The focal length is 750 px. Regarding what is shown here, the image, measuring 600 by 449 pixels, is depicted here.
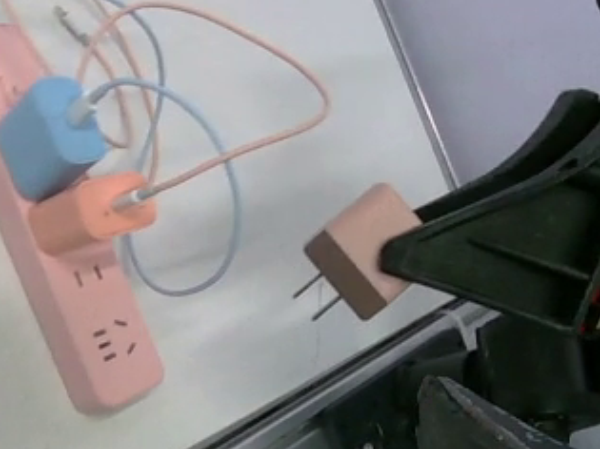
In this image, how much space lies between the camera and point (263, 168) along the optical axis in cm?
54.1

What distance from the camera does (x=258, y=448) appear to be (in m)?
0.45

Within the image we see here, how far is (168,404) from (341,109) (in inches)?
12.87

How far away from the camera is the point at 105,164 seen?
1.422 feet

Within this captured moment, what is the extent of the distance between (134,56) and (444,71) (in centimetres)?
42.0

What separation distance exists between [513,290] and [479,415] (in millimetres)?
193

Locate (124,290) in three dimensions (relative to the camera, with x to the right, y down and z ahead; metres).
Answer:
(-0.090, 0.034, 0.377)

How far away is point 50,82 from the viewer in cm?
33.3

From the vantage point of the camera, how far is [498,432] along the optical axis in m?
0.11

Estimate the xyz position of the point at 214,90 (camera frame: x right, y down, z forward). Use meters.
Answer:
(-0.061, -0.093, 0.529)

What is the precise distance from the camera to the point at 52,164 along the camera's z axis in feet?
1.09

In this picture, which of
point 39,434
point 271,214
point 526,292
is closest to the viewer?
point 526,292

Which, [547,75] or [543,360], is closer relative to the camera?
[543,360]

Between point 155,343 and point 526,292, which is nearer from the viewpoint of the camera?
point 526,292

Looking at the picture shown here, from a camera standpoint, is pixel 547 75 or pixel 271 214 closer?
pixel 271 214

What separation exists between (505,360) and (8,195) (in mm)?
312

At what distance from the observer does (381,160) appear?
0.67m

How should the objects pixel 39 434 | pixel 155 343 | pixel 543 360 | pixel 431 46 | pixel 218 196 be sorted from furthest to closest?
pixel 431 46, pixel 218 196, pixel 543 360, pixel 155 343, pixel 39 434

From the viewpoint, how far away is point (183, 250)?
456mm

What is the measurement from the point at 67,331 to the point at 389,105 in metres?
0.44

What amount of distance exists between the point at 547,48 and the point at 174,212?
1.474ft

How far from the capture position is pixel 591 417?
1.491 feet

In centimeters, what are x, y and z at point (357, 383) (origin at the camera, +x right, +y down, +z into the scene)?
(4.0, 11.4, 53.1)
